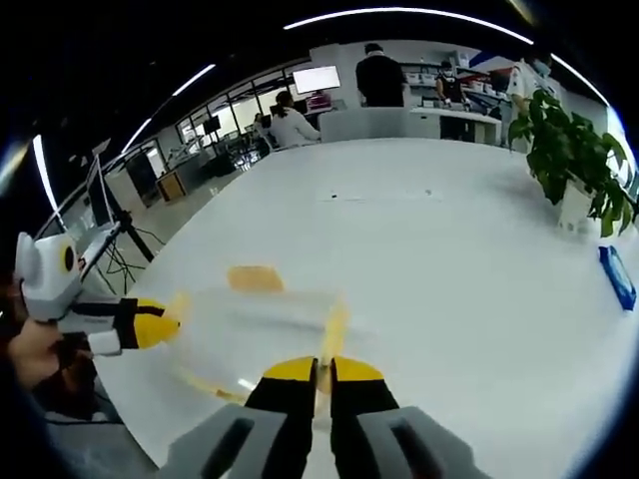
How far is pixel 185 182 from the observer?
3424mm

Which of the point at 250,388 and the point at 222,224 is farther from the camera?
the point at 222,224

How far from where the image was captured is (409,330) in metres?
0.20

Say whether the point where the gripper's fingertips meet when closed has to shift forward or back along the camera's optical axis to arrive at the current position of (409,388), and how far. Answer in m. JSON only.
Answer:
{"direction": "forward", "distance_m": 0.026}

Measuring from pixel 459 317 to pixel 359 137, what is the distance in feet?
3.08

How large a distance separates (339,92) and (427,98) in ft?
5.88

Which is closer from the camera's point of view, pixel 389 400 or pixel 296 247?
pixel 389 400

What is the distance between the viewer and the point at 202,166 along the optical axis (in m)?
3.76

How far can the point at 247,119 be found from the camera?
13.495ft

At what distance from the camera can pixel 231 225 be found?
1.542 ft

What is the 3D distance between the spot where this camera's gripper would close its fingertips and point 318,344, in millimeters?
77

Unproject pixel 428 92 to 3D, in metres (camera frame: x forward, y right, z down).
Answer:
(2.768, 2.094, -3.141)

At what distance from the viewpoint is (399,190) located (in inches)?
16.28

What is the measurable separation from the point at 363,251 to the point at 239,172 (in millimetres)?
3901

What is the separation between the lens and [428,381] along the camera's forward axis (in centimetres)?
15.3

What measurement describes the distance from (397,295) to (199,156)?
4.90m

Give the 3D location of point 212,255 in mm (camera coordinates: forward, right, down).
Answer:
(389, -223, 5)

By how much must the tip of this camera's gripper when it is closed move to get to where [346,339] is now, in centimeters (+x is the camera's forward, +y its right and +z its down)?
(8.2, 1.6, 3.7)

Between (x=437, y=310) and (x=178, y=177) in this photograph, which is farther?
(x=178, y=177)

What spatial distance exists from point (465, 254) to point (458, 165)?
38.3cm

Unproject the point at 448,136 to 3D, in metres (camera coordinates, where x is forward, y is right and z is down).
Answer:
(2.077, 1.688, -1.554)

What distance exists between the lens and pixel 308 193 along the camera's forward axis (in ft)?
1.61

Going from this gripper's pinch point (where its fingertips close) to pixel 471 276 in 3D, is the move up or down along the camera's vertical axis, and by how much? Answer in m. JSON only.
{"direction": "up", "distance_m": 0.025}

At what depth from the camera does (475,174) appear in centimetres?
41.4

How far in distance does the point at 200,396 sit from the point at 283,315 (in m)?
0.15

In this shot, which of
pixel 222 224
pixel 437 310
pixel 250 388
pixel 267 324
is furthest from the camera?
pixel 222 224

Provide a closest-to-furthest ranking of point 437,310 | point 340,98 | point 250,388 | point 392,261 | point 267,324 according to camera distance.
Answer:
point 250,388 → point 437,310 → point 267,324 → point 392,261 → point 340,98
